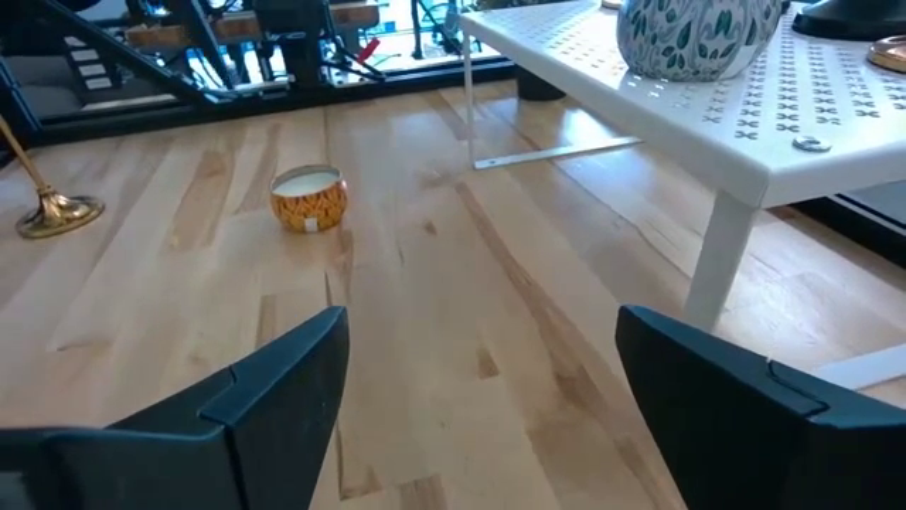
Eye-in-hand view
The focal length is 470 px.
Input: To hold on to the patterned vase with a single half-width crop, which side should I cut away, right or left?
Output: Left
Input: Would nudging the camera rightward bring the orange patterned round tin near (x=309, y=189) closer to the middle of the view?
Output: No
